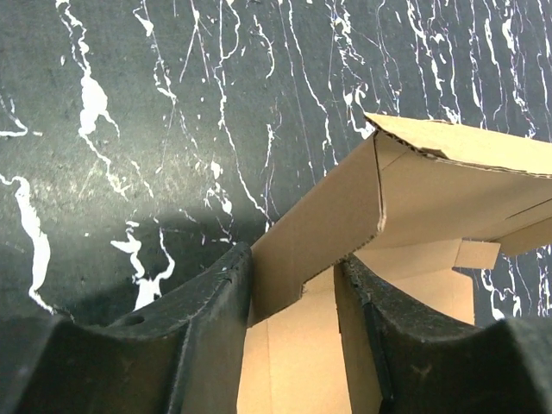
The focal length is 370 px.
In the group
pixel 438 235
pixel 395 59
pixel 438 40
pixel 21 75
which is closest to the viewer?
pixel 21 75

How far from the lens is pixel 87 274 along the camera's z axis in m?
0.176

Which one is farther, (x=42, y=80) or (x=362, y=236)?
(x=42, y=80)

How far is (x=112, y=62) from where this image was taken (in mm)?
189

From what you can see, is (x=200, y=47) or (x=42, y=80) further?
(x=200, y=47)

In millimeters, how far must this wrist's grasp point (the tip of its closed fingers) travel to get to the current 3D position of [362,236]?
50

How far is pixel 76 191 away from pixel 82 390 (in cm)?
15.4

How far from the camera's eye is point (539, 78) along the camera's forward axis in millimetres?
485

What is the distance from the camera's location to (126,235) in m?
0.186

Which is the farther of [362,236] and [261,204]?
[261,204]

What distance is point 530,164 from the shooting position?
4.62 inches

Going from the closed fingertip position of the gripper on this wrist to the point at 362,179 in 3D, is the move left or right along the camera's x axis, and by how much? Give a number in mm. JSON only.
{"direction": "right", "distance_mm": 19}

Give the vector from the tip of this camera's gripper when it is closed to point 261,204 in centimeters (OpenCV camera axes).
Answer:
(-1.5, -2.0, 8.0)

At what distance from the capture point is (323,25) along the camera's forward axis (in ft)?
0.886

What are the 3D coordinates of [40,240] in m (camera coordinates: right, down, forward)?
(-0.102, 0.014, 0.167)

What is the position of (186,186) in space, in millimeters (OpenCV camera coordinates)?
(-48, -11, 205)

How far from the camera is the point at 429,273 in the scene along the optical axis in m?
0.282

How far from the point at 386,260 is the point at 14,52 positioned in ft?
0.761

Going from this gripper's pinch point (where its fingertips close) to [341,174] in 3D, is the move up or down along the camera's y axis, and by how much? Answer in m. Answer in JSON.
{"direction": "up", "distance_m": 0.029}

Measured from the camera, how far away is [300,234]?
13.2 centimetres

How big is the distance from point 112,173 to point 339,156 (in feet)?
0.497

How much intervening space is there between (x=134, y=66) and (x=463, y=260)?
26.6cm

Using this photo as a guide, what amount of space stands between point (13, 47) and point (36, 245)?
87 mm

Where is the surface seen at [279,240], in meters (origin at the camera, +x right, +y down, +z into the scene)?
(0.001, 0.013, 0.144)

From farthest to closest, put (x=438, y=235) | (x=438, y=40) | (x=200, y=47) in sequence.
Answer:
(x=438, y=40), (x=438, y=235), (x=200, y=47)

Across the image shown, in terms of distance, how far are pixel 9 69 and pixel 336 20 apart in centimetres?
21.2

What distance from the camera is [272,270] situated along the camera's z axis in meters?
0.146
